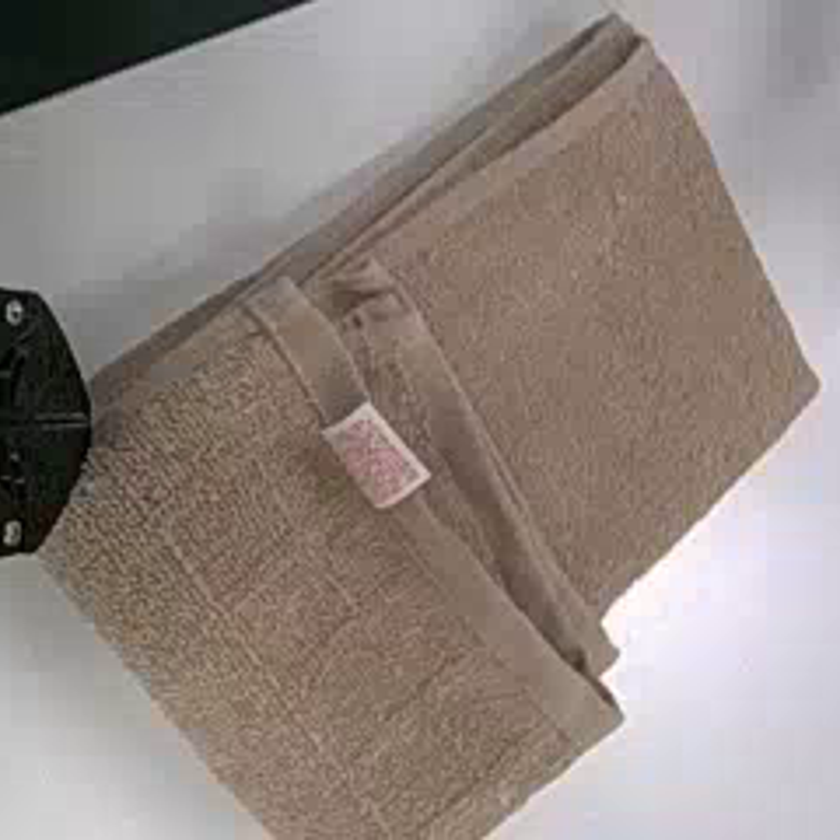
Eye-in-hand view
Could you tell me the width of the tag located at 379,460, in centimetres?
approx. 1.7 centimetres
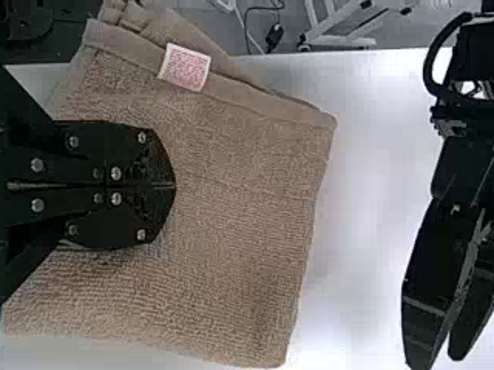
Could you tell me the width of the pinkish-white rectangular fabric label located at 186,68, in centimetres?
approx. 2.9 centimetres
